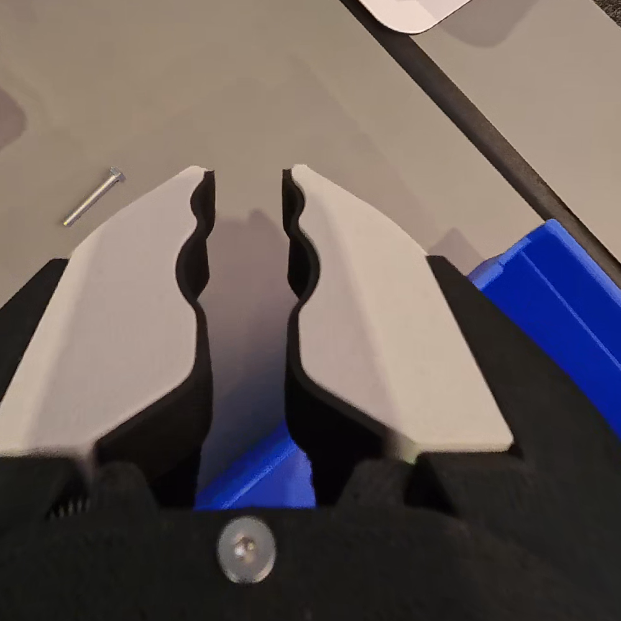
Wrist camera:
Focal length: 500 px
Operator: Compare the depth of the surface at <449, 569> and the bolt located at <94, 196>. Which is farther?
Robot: The bolt located at <94, 196>
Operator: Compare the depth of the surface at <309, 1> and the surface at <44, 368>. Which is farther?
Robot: The surface at <309, 1>
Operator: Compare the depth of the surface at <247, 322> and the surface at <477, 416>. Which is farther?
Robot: The surface at <247, 322>
